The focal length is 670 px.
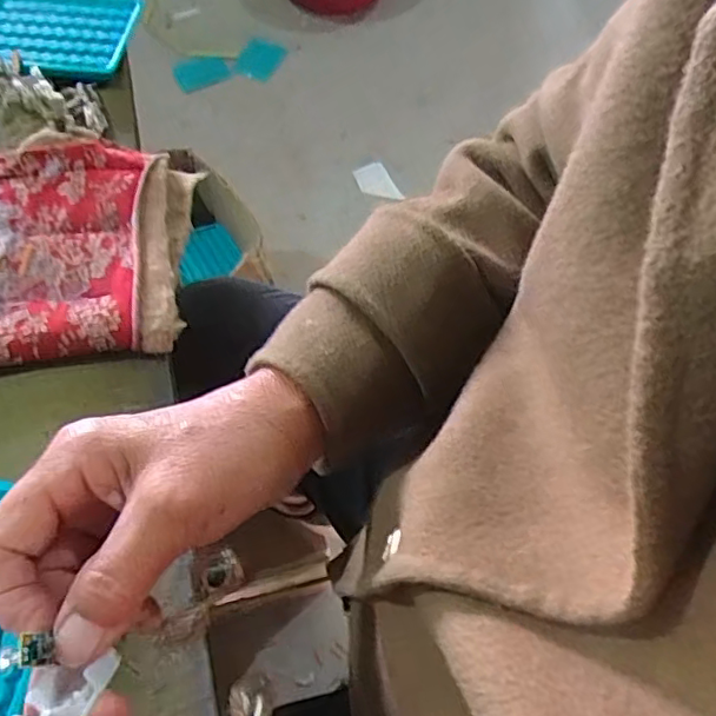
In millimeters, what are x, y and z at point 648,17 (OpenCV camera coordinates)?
(79, -93, 186)

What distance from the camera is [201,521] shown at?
0.23 metres

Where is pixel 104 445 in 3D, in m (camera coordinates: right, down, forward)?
(-0.089, 0.031, 0.233)

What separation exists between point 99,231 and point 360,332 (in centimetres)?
23.8

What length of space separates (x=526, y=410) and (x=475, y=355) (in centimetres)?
4.6

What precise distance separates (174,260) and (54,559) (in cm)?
23.8

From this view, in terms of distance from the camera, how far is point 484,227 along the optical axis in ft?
1.01

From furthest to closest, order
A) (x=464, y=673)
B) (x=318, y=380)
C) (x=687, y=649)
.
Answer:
(x=318, y=380), (x=464, y=673), (x=687, y=649)

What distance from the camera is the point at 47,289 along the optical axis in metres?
0.41

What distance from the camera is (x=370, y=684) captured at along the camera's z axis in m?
0.41

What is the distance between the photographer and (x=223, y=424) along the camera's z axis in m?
0.24

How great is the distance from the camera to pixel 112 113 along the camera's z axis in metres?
0.50

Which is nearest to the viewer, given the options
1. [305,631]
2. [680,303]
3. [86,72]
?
[680,303]

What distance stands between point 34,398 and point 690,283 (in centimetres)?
37.0

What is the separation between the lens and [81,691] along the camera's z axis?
0.716 ft

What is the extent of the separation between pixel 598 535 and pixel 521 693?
0.164 ft

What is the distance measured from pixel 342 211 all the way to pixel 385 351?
124.4 cm

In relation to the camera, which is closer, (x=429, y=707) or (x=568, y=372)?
(x=568, y=372)

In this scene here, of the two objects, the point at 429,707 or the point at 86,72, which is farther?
the point at 86,72

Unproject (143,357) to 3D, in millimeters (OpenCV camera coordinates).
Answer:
(-129, 0, 399)

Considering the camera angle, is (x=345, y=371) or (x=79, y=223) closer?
(x=345, y=371)

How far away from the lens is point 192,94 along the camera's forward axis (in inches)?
62.01

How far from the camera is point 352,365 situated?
26.7cm
